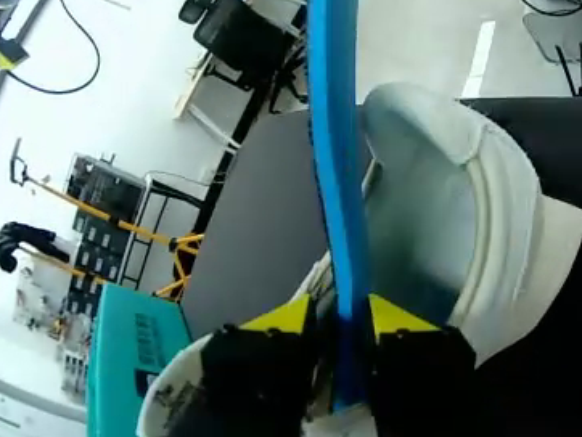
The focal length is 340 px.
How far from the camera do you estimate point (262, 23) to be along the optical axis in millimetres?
2101

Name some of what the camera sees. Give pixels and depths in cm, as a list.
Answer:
- insole [338, 105]: 8.8 cm

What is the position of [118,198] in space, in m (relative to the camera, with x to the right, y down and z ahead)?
(-1.372, -0.120, 2.431)

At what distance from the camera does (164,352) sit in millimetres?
456

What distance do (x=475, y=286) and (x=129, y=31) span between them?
322.0 centimetres

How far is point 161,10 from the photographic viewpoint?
249.2 centimetres

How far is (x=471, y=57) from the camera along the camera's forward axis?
1.16 metres

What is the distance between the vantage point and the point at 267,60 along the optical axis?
2192mm

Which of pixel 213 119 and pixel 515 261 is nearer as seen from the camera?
pixel 515 261

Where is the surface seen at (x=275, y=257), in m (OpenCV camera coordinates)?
(-0.018, 0.045, 0.383)

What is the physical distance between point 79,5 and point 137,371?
3189 millimetres

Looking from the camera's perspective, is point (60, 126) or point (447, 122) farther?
point (60, 126)

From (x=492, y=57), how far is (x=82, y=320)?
390.7cm

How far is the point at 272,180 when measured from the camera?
18.06 inches

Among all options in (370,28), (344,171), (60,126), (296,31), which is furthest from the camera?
(296,31)

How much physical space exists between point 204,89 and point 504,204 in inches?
121.68

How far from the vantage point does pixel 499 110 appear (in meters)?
0.19

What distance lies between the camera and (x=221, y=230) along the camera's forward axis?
1.858ft
